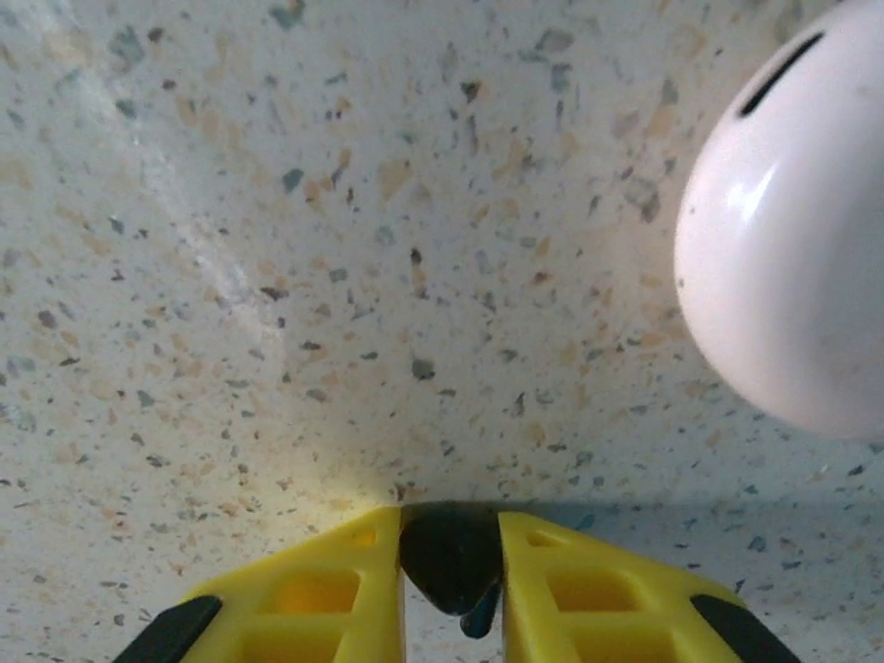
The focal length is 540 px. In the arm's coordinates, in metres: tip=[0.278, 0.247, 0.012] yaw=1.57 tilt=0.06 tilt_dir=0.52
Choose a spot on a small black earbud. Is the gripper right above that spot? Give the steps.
Small black earbud: pixel (446, 550)
Where the gripper would land: (452, 537)
Offset right in the picture: about -0.001 m
Offset up in the picture: about 0.004 m
Picture right, in the arm's axes = (cos(yaw), sin(yaw)) = (cos(1.57), sin(1.57)) = (0.001, 1.000)
Picture up, in the arm's axes = (-sin(yaw), cos(yaw)) = (-1.000, 0.001)
Move = offset right * picture right + offset up * picture up = -0.001 * (0.001, 1.000) + 0.004 * (-1.000, 0.001) = (-0.004, -0.001) m
Target = tip + move = (0.278, 0.247) + (-0.004, -0.001) = (0.274, 0.246) m
Distance to move = sqrt((-0.004)^2 + (-0.001)^2) = 0.004 m
Lined up (within 0.02 m)? 0.004 < 0.02, so yes
